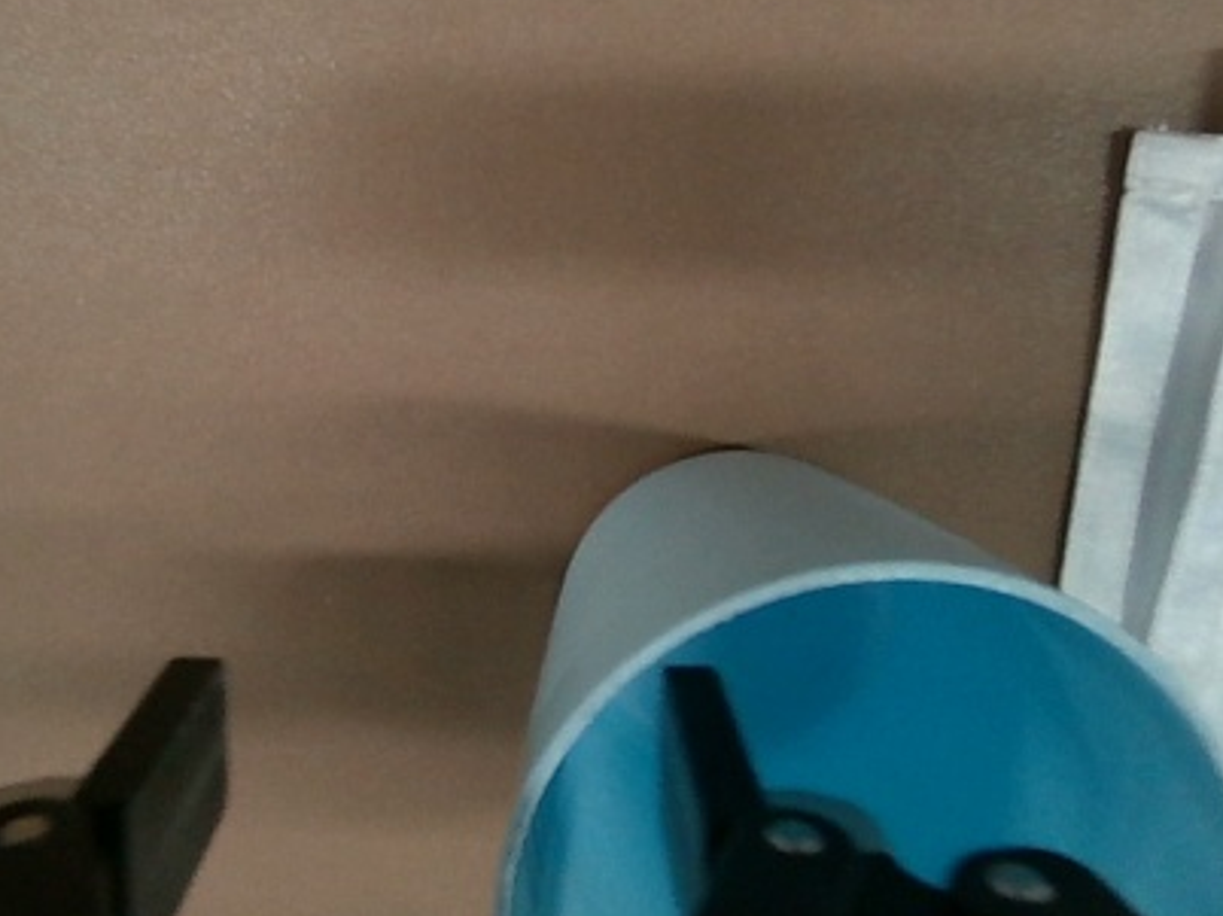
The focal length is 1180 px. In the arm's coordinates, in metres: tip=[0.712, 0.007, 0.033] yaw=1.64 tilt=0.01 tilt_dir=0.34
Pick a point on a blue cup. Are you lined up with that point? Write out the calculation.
Blue cup: at (749, 564)
Where the gripper would land: (453, 651)
Error right in the image ≈ 0.036 m
Error up in the image ≈ 0.039 m
Image right, in the arm's axes = (cos(yaw), sin(yaw)) = (cos(1.64), sin(1.64)) = (-0.069, 0.998)
Image up, in the arm's axes = (-sin(yaw), cos(yaw)) = (-0.998, -0.069)
Move = error right × image right + error up × image up = 0.036 × (-0.069, 0.998) + 0.039 × (-0.998, -0.069) = (-0.041, 0.033) m
Goal = tip + move = (0.712, 0.007) + (-0.041, 0.033) = (0.671, 0.040) m
Length of the move = √((-0.041)² + 0.033²) = 0.053 m
Lined up (within 0.02 m)? 0.053 ≥ 0.02, so no
